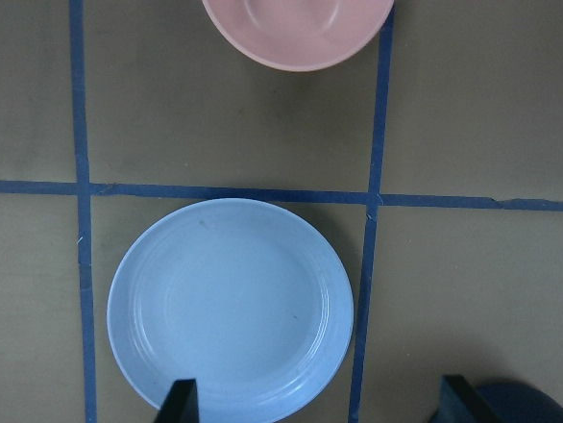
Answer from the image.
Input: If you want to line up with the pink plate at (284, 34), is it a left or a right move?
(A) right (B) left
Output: (B) left
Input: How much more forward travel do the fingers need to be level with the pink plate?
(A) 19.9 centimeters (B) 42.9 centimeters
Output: (A) 19.9 centimeters
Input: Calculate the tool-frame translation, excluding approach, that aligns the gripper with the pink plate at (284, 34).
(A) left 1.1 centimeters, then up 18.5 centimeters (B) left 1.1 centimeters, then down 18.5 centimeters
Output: (A) left 1.1 centimeters, then up 18.5 centimeters
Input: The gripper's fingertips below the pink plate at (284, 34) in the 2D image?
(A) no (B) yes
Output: (B) yes
